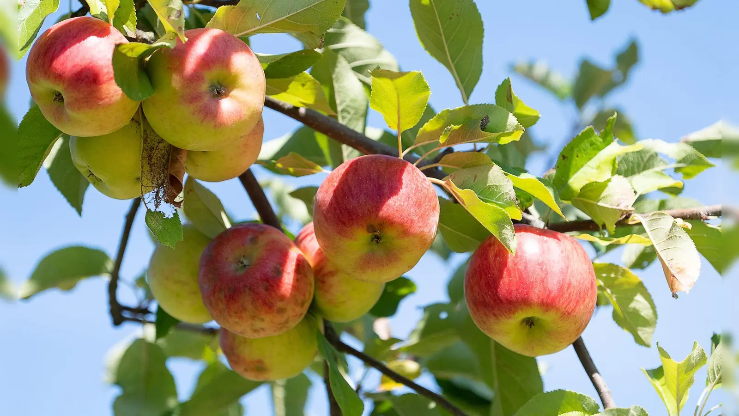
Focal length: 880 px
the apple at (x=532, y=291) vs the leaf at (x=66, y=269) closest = apple
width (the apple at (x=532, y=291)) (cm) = 7.0
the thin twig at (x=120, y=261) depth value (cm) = 62.8
